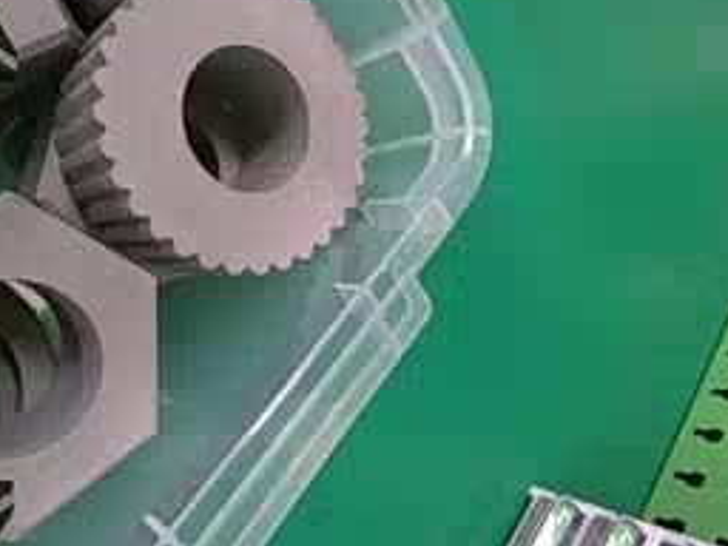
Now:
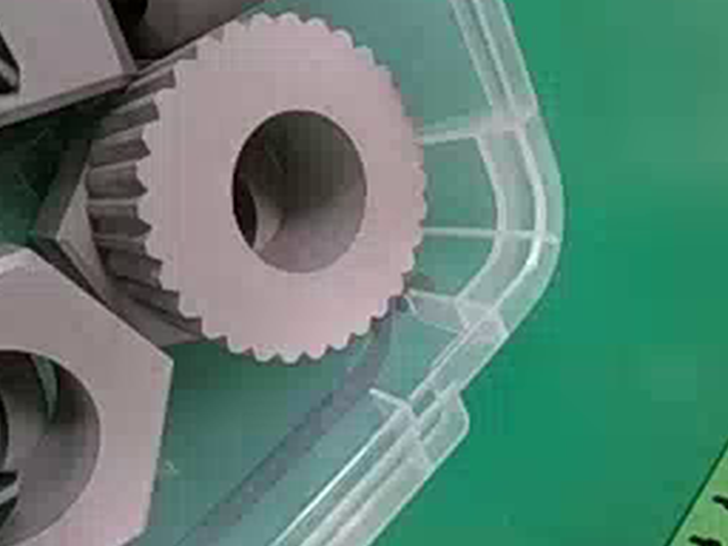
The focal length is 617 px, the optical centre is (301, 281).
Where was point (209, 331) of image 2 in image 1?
[181, 251]
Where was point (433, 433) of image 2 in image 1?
[401, 320]
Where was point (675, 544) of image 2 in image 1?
[681, 439]
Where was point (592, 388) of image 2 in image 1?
[576, 298]
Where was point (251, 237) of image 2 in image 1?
[214, 171]
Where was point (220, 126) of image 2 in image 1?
[163, 66]
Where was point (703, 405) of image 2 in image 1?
[690, 304]
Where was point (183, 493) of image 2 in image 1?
[183, 402]
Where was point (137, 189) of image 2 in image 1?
[97, 129]
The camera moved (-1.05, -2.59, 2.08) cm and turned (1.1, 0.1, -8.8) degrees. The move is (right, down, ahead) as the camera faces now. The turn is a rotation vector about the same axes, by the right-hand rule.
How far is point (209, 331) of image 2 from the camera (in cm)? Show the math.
Same point in image 1: (181, 251)
Lens distortion: small
Corrected for the turn = (181, 251) rotated by (-1.1, -0.1, 8.8) degrees = (185, 245)
Disparity in y = 245 − 331 = -86 px
Pixels from centre = 245 − 281 = -36 px
Depth = (focal length × move down − pixels from centre × move ahead) / disparity = (617 × (-2.59) − (-36) × 2.08) / (-86) = (-1598.03 − (-74.88)) / (-86) = -1523.15 / (-86) = 17.7 cm
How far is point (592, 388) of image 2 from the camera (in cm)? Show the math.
Same point in image 1: (576, 298)
Lens distortion: small
Corrected for the turn = (576, 298) rotated by (-1.1, -0.1, 8.8) degrees = (568, 352)
Disparity in y = 352 − 388 = -36 px
Pixels from centre = 352 − 281 = 71 px
Depth = (focal length × move down − pixels from centre × move ahead) / disparity = (617 × (-2.59) − 71 × 2.08) / (-36) = (-1598.03 − 147.68) / (-36) = -1745.71 / (-36) = 48.5 cm
